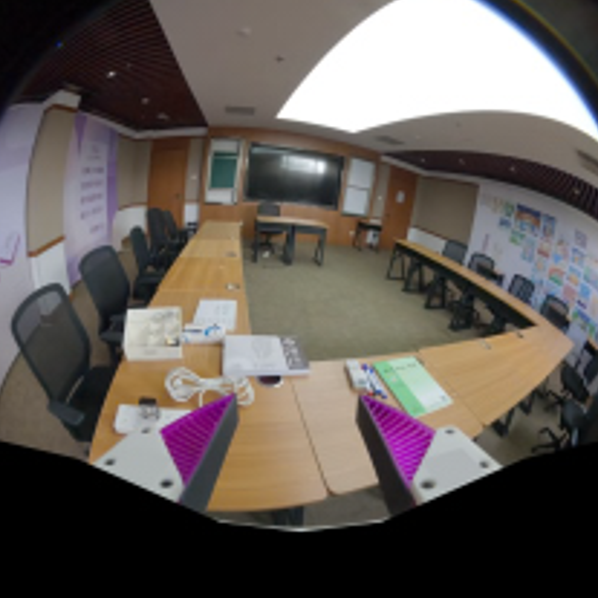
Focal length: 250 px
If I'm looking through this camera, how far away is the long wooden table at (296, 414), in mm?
That's 649 mm.
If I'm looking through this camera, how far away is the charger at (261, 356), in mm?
That's 824 mm.
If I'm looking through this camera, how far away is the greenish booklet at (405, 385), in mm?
That's 789 mm.
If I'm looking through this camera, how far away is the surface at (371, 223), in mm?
That's 6004 mm.
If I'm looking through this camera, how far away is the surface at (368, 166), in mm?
That's 5623 mm.
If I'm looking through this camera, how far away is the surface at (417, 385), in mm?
That's 789 mm.
